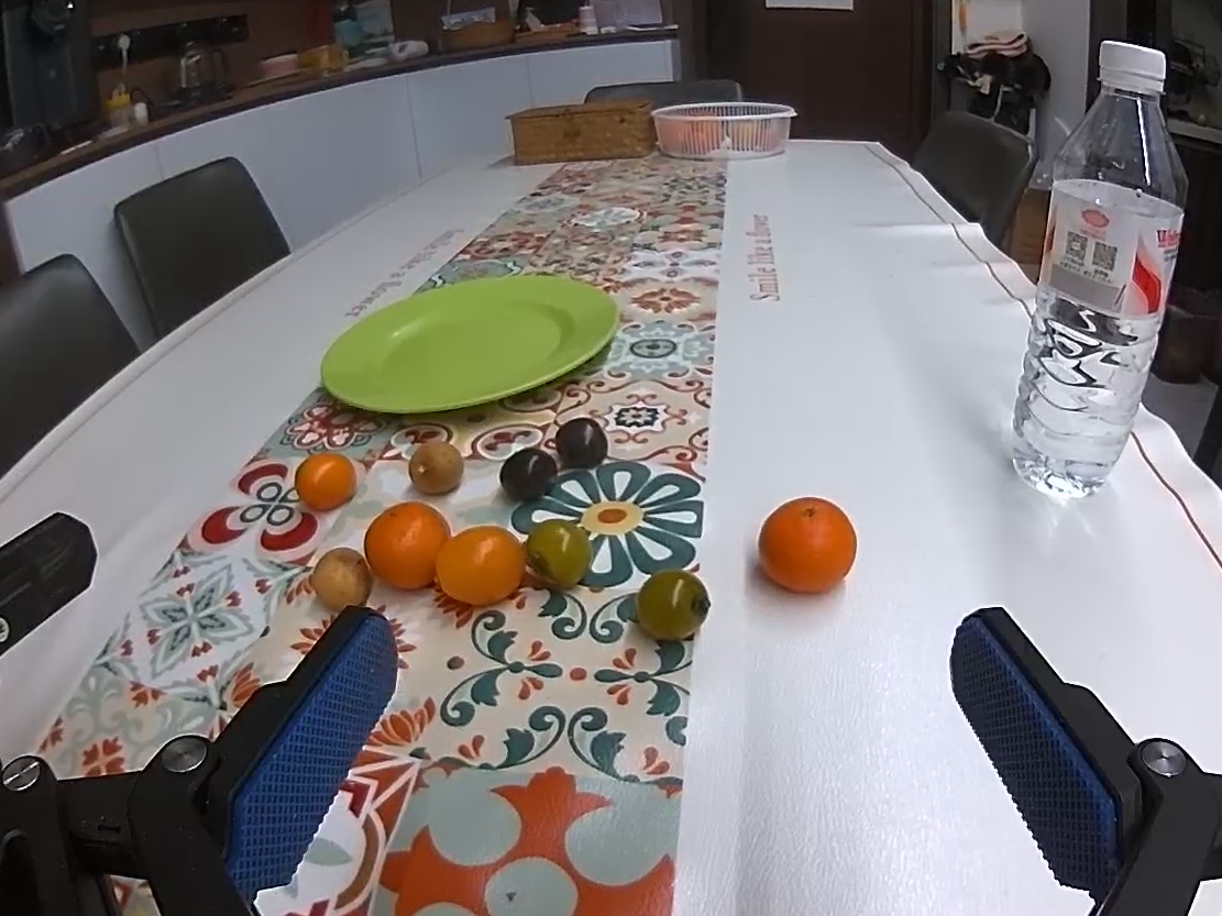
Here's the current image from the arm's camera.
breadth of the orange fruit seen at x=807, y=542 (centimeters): 4.0
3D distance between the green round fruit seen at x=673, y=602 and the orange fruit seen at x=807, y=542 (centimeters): 5.8
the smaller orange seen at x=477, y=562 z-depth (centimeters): 26.4
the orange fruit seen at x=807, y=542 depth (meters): 0.260
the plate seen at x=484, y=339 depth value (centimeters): 49.3
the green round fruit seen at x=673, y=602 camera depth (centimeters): 24.6
